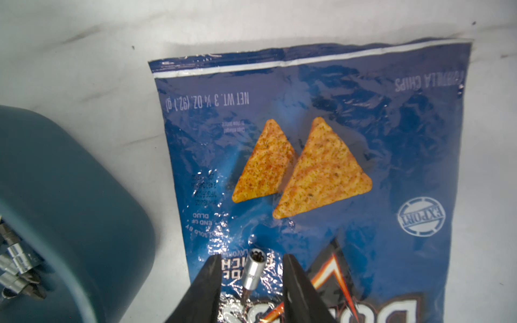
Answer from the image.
the teal storage box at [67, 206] vertical alignment error from the gripper's centerline, hand camera: 0.032 metres up
sideways move to the teal storage box: 0.088 metres to the left
